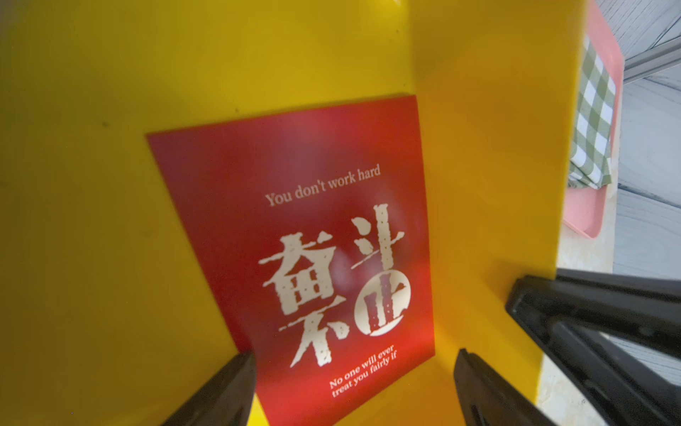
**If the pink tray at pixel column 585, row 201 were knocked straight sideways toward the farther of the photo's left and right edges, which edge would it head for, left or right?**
left

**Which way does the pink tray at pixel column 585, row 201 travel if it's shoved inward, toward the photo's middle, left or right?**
left

